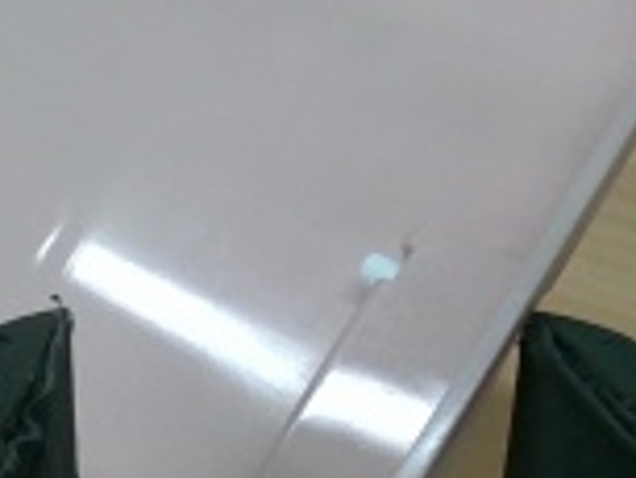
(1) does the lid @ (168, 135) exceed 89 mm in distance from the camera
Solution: Yes
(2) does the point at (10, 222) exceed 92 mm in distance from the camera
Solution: Yes
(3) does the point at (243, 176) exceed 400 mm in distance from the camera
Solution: No
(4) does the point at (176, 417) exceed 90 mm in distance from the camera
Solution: Yes
